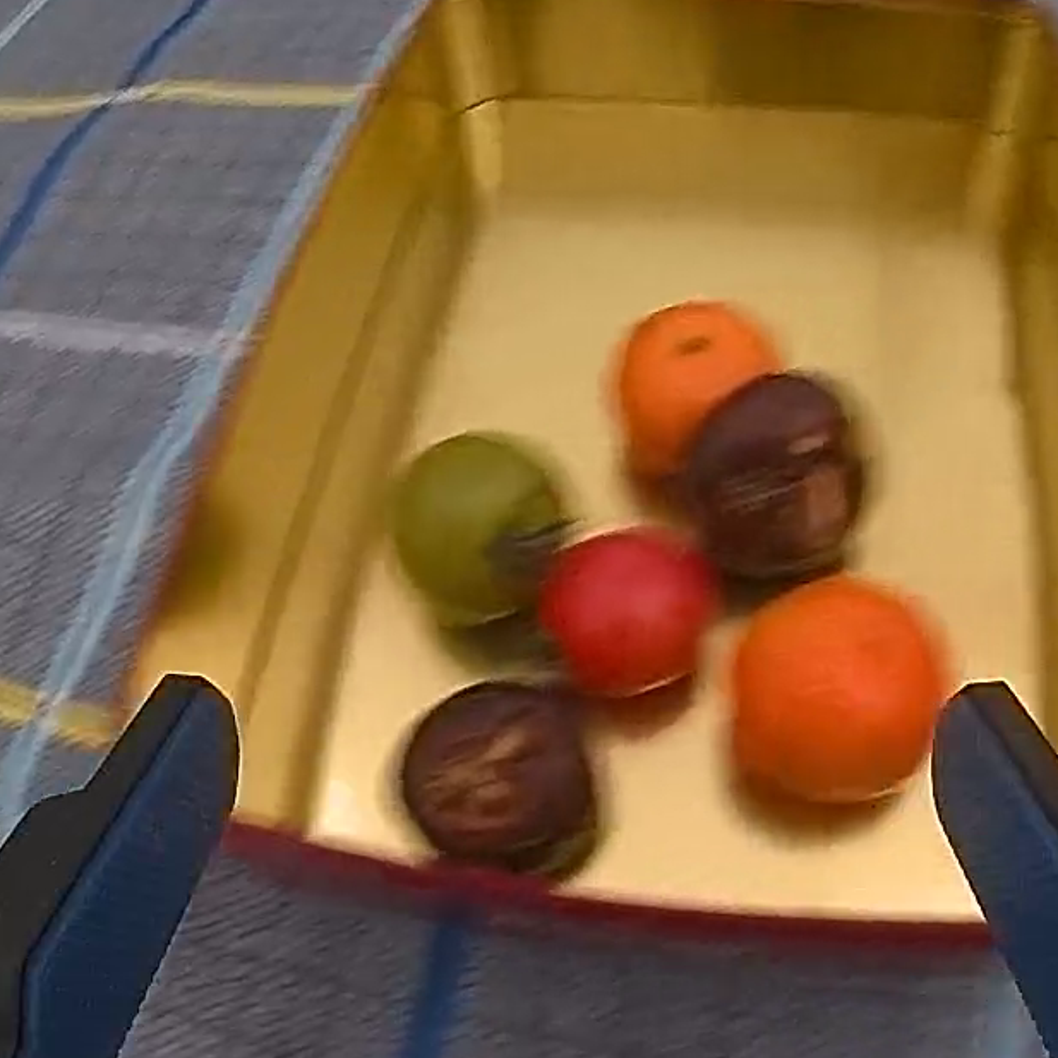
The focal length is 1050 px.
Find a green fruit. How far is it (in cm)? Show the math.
Pixel: (475, 501)
Edges: (452, 438), (510, 614)
Size in pixels = sqrt((510 - 452)^2 + (614 - 438)^2) = 185 px
True size: about 3.5 cm
Distance from the camera = focal length * true size / size in pixels = 1050 * 3.5 / 185 = 19.9 cm
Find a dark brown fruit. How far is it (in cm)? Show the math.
Pixel: (770, 477)
Edges: (687, 503), (862, 454)
Size in pixels = sqrt((862 - 687)^2 + (503 - 454)^2) = 182 px
True size: about 3.5 cm
Distance from the camera = focal length * true size / size in pixels = 1050 * 3.5 / 182 = 20.2 cm
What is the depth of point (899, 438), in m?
0.236
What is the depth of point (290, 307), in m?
0.215
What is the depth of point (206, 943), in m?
0.177
